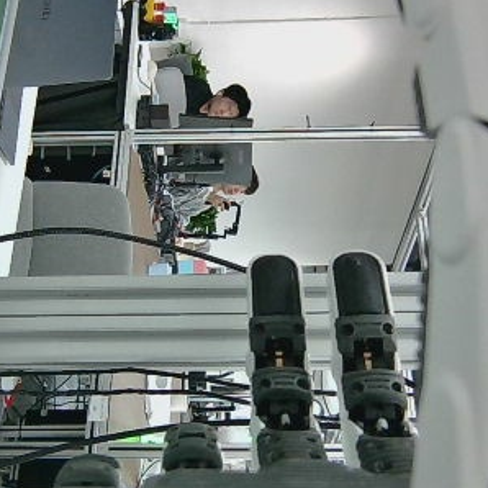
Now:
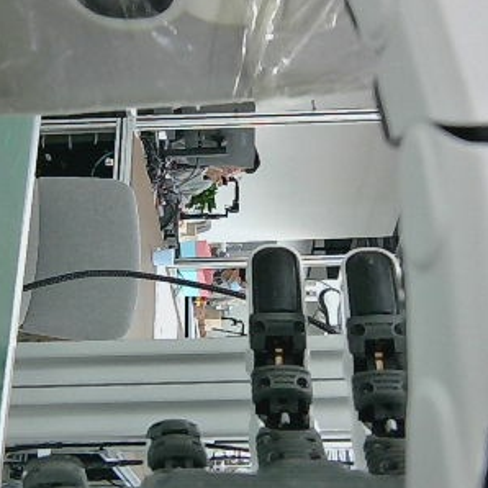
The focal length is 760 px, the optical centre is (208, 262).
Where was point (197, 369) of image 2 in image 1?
[156, 305]
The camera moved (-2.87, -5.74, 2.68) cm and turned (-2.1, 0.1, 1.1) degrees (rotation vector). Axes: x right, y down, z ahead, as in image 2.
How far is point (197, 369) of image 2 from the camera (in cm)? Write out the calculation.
Same point in image 1: (156, 305)
Lens distortion: small
With the camera's turn undone = (156, 305) rotated by (2.1, -0.1, -1.1) degrees = (155, 278)
Shift in y = 278 - 369 = -91 px
Pixels from centre = 278 - 262 = 16 px
Depth = (focal length * move down - pixels from centre * move ahead) / shift = (760 * (-5.74) - 16 * 2.68) / (-91) = (-4362.4 - 42.88) / (-91) = -4405.28 / (-91) = 48.4 cm
